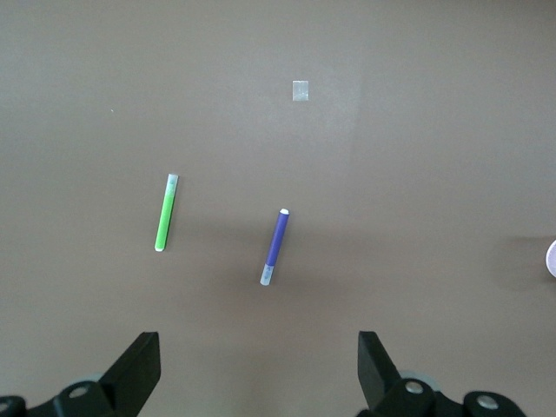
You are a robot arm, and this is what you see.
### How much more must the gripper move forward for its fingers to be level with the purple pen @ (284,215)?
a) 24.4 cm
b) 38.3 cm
b)

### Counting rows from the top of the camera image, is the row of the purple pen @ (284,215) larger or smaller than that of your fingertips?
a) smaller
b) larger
a)

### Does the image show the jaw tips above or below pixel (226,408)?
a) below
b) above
b)

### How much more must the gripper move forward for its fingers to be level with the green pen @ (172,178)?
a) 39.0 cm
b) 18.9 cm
a)

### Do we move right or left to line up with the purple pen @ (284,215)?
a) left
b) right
b)

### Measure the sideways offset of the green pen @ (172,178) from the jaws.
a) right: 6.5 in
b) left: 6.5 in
b)

